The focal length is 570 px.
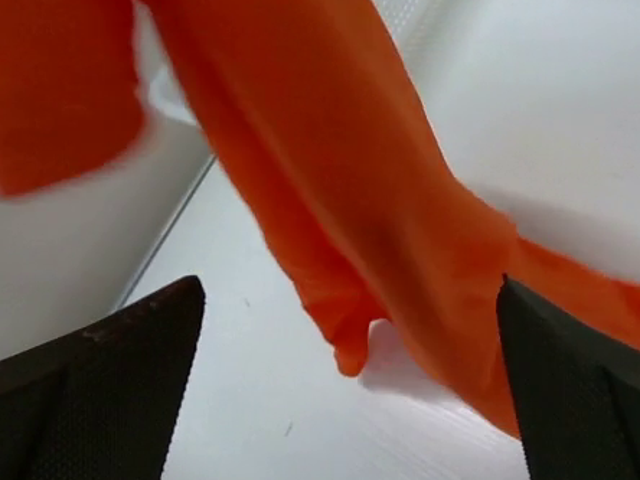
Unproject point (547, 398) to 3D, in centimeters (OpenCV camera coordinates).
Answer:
(4.4, 3.1, 10.7)

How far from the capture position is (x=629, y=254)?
0.417 metres

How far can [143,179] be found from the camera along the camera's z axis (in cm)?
75.0

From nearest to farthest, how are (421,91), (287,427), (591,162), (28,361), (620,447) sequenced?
(620,447) → (28,361) → (591,162) → (287,427) → (421,91)

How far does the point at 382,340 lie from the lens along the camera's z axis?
50.2cm

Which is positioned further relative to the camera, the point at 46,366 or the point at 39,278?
the point at 39,278

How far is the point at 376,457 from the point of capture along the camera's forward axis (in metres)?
0.461

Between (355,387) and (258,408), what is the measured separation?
104 millimetres

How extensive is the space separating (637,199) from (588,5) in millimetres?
231

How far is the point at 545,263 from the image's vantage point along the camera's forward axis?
418 mm

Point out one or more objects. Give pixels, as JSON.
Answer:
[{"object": "orange t-shirt", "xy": [314, 123]}]

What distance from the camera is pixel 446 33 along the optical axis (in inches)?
24.59

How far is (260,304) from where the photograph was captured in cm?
59.9

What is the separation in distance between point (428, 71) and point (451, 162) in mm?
131

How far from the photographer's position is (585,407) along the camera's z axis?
8.7 cm

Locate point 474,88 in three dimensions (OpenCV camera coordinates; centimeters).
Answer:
(16.1, -15.7, 56.9)

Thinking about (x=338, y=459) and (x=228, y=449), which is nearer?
(x=338, y=459)

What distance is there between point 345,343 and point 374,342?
44mm
